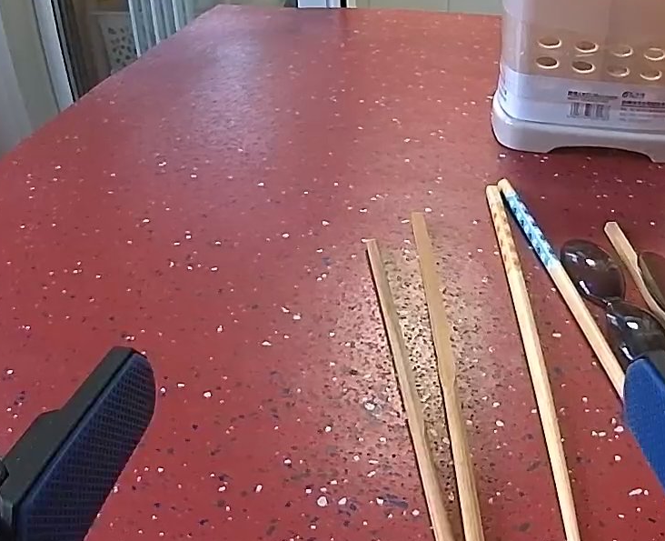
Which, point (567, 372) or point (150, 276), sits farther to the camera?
point (150, 276)

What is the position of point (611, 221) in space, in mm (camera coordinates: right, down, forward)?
(168, -26, 309)

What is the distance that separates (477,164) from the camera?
14.51 inches

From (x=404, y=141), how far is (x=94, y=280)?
0.23 metres

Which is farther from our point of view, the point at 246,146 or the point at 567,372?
the point at 246,146

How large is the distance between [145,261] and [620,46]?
0.33 meters

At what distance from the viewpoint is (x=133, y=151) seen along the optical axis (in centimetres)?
41.6

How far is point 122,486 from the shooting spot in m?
0.20

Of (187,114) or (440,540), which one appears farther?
(187,114)

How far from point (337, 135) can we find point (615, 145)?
0.671 feet

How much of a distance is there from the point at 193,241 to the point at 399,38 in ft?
1.26

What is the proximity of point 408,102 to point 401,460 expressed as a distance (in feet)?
1.06

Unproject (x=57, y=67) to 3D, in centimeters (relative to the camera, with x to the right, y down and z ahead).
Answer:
(-61.9, -42.1, 107.4)

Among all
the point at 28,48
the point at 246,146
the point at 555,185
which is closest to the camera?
the point at 555,185

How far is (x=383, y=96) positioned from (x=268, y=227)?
7.67 inches

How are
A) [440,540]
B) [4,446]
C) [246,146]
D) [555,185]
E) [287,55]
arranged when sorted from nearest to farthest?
1. [440,540]
2. [4,446]
3. [555,185]
4. [246,146]
5. [287,55]

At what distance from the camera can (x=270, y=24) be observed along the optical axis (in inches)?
25.49

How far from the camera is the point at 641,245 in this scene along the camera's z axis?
288mm

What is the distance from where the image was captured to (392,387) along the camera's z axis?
0.24 metres

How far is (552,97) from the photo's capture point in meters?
0.35

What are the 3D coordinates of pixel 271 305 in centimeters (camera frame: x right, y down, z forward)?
(-3.1, 1.8, 28.1)

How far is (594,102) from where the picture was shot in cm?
33.9

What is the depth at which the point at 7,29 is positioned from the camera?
982 millimetres
